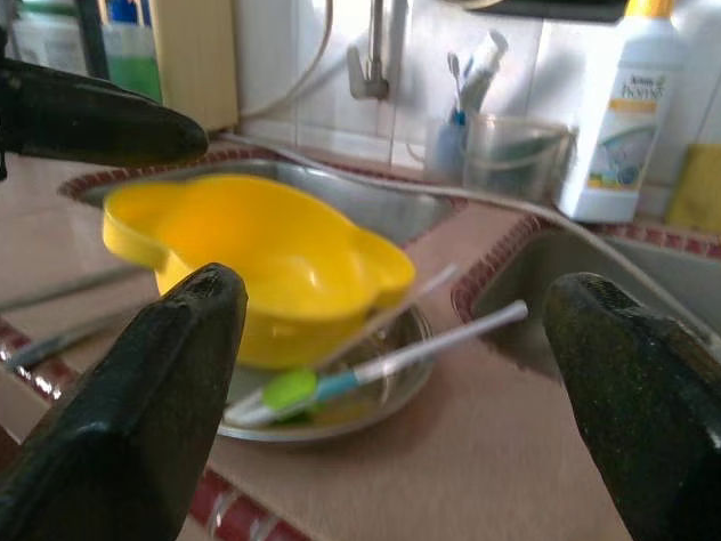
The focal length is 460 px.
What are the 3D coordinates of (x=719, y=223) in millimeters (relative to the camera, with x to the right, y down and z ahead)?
(393, -52, 500)

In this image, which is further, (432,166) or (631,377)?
(432,166)

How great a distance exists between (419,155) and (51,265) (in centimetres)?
50.5

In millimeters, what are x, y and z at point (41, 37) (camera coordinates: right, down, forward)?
(-565, -413, 803)

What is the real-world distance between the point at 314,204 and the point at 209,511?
0.16 metres

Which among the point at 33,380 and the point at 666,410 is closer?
the point at 666,410

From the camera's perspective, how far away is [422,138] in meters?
0.69

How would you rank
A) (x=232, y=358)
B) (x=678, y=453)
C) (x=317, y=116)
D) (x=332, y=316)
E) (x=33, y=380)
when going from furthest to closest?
(x=317, y=116) → (x=33, y=380) → (x=332, y=316) → (x=232, y=358) → (x=678, y=453)

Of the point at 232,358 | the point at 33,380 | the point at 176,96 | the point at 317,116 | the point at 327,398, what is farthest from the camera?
the point at 317,116

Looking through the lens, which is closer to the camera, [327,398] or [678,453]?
[678,453]

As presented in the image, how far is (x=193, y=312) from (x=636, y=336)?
70 millimetres

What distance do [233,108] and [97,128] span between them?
0.68 m

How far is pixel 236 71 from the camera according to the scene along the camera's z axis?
0.82m

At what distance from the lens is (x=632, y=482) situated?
0.07m

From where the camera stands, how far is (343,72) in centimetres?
71.8

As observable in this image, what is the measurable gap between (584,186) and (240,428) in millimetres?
453

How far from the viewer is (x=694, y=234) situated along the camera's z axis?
50.1 centimetres

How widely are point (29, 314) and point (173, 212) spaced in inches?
5.72

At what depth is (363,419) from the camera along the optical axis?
18.4 cm

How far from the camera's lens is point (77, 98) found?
0.582 ft

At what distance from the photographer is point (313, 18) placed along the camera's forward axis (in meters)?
0.71

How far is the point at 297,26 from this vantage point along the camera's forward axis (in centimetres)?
73.3

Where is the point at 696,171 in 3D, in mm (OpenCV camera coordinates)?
(366, -108, 496)
